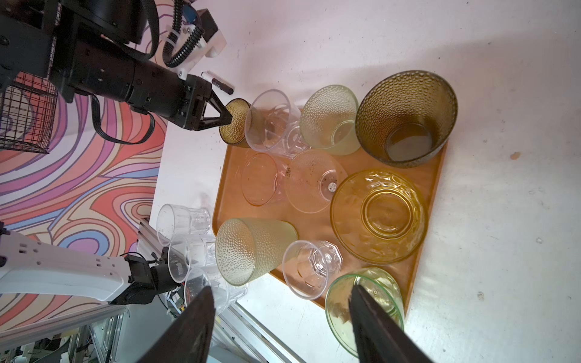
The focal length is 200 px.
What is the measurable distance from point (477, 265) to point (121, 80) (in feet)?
1.376

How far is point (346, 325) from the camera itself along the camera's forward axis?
0.225m

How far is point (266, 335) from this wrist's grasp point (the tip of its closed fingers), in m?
0.332

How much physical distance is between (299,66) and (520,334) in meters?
0.422

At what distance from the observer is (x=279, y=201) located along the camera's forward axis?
366 mm

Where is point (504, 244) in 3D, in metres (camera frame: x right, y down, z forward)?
(0.222, 0.058, 0.200)

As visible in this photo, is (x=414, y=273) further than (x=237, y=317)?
No

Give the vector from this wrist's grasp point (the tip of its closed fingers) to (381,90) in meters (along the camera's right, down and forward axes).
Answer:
(0.100, -0.132, 0.102)

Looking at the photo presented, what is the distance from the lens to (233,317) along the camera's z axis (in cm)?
40.8

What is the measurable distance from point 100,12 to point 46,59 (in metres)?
0.061

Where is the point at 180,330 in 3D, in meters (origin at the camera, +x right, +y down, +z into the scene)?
(-0.033, 0.047, 0.068)

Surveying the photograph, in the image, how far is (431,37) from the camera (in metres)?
0.255

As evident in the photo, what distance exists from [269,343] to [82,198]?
0.659 metres

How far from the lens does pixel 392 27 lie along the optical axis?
28.4 centimetres

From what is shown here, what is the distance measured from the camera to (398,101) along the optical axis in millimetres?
215

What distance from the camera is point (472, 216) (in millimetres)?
215

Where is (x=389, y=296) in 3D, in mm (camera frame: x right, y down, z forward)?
(103, 100, 188)

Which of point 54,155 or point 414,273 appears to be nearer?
point 414,273

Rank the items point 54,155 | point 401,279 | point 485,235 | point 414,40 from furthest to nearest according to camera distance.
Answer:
1. point 54,155
2. point 414,40
3. point 401,279
4. point 485,235

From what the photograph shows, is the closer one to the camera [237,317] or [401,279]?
[401,279]

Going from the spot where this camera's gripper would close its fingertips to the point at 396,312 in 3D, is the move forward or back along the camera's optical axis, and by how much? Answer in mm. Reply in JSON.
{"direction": "forward", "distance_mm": 90}

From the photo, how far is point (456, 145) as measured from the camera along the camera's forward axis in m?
0.229

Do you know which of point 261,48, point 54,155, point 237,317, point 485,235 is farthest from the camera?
point 54,155

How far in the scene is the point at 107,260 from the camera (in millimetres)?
394

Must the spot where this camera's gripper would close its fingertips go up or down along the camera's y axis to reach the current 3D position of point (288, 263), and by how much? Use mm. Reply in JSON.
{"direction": "down", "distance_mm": 52}

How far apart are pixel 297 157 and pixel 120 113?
65.1 centimetres

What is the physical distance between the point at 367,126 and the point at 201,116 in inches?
8.90
